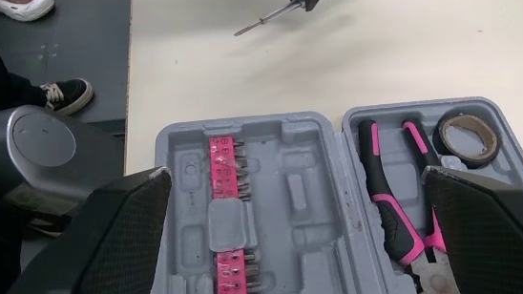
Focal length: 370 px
how wide the tape roll is? (in millimeters)
=> 43 millimetres
Work out how far the pliers at (424, 257) is from the camera's viewpoint. (in millimeters)
=> 216 millimetres
Work out how far the tape roll at (470, 122) is from the pliers at (424, 257). (in millimeters)
=> 112 millimetres
